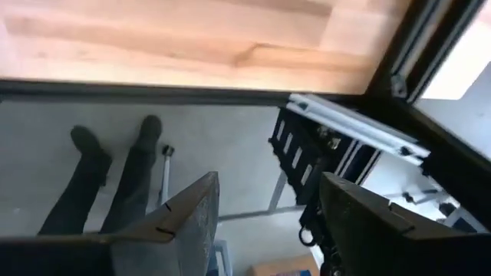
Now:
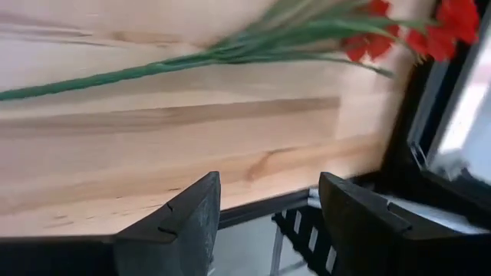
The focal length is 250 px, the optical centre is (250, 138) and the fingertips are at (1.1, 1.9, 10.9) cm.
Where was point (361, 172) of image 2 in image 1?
[345, 92]
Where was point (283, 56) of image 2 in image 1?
out of view
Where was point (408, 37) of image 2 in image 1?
out of view
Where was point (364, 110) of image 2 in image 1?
[356, 28]
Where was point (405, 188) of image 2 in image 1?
[383, 116]
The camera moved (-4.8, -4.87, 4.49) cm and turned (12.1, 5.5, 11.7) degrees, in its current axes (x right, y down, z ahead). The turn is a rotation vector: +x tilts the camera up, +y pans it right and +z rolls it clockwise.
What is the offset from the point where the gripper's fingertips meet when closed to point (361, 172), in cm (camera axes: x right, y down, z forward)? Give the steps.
Match in image 1: (345, 92)
Lens distortion: small
Corrected for the turn = (345, 92) rotated by (-12.1, -5.5, -11.7) degrees = (311, 131)
Shift in x = 311 − 361 = -50 px
Pixels from centre = 311 − 250 = 61 px
Depth = (focal length × move right − pixels from centre × move ahead) ÷ shift = (250 × (-4.8) − 61 × 4.49) ÷ (-50) = (-1200 − 273.89) ÷ (-50) = -1473.89 ÷ (-50) = 29.5 cm
Right of the camera ≈ 13.2 cm
Down from the camera ≈ 4.1 cm
From the fingertips = (right, down, depth) − fingertips = (13.2, 4.1, 29.5) − (1.1, 1.9, 10.9) = (12.1, 2.2, 18.6) cm
If I closed now, would that point be between the fingertips? no
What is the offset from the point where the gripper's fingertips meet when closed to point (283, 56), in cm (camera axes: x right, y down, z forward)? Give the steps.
Match in image 1: out of view, so can't triangulate
Depth by eye ≈ 17.5 cm
Right of the camera = (x − centre x) × depth ÷ focal length = (283 − 250) × 17.5 ÷ 250 = 2.3 cm
Down from the camera = (y − centre y) × depth ÷ focal length = (56 − 138) × 17.5 ÷ 250 = -5.7 cm
From the fingertips = (right, down, depth) − fingertips = (2.3, -5.7, 17.5) − (1.1, 1.9, 10.9) = (1.2, -7.6, 6.6) cm
If I closed now, would that point be between the fingertips? no
